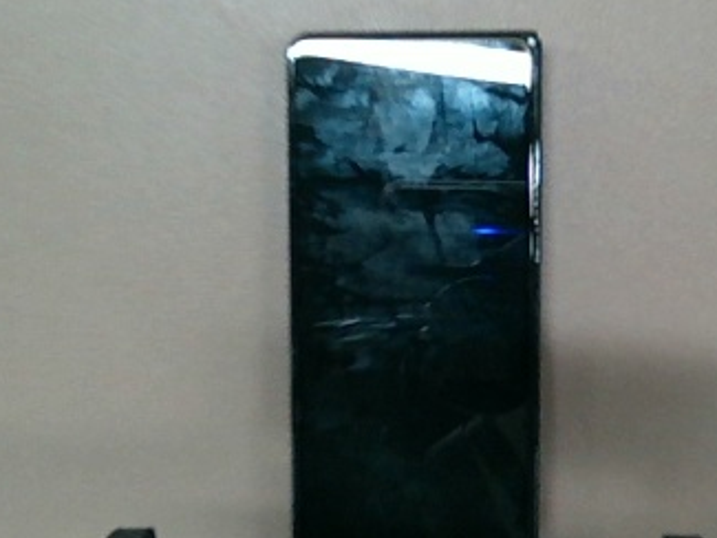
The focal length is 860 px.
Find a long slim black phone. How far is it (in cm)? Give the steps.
Location: (415, 131)
Edge pixels: (293, 308), (537, 305)
Size in pixels = √((537 − 293)² + (308 − 305)²) = 244 px
Real size ≈ 7.0 cm
Depth = focal length × real size / size in pixels = 860 × 7.0 / 244 = 24.7 cm
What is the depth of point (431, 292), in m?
0.244
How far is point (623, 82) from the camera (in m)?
0.250
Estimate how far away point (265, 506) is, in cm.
26.1
